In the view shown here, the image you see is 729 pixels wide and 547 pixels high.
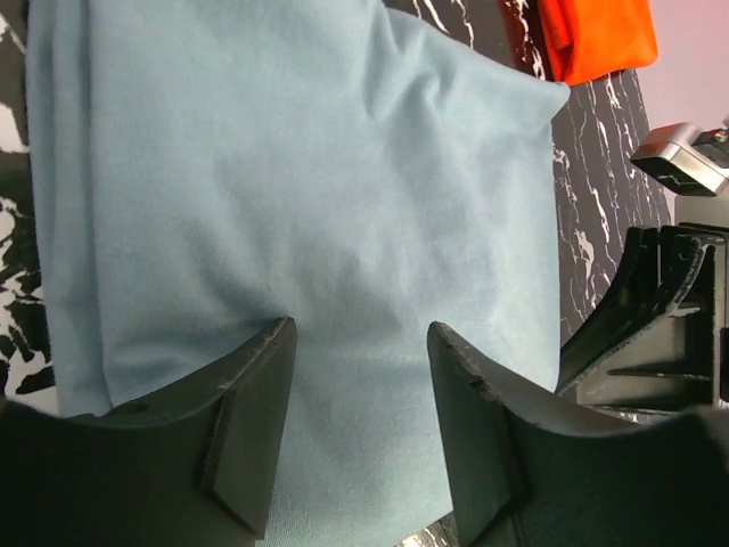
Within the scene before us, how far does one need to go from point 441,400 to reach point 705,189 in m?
0.208

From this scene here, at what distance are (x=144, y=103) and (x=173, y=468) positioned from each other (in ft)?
0.380

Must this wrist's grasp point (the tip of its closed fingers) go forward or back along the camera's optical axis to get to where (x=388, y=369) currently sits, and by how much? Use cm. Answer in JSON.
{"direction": "forward", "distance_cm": 3.3}

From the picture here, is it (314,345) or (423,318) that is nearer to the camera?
(314,345)

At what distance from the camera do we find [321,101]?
0.176 meters

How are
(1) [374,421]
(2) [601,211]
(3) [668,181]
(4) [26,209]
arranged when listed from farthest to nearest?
(2) [601,211] → (3) [668,181] → (1) [374,421] → (4) [26,209]

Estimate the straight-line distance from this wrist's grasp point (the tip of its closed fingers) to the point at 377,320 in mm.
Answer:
31

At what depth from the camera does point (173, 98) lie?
14.0 centimetres

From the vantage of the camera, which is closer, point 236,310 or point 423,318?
point 236,310

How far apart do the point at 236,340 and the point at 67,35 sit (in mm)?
102

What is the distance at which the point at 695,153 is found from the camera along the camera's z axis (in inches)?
9.20

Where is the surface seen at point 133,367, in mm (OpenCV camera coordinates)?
(-67, 26, 127)

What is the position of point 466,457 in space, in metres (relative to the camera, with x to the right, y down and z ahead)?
(0.023, 0.041, 0.101)

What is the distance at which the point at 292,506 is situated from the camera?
0.493ft

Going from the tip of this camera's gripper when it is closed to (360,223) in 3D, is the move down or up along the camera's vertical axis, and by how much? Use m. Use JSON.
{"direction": "up", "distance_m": 0.041}

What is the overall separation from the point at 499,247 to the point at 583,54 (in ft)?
0.713

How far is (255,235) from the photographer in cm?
15.3

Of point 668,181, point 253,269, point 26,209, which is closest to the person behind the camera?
point 26,209

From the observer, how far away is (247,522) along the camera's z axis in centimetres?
9.8

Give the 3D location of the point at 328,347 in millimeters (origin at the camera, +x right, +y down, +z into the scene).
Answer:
(-14, 26, 169)

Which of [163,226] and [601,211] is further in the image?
[601,211]

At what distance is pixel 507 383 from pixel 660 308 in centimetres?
19.7

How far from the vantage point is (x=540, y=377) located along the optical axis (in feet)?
0.790

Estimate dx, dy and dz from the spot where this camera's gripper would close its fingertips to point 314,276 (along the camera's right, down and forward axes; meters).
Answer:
(-0.017, -0.020, 0.016)

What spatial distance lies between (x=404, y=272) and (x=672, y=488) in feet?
0.507

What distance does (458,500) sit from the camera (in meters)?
0.109

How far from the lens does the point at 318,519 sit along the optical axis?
0.507ft
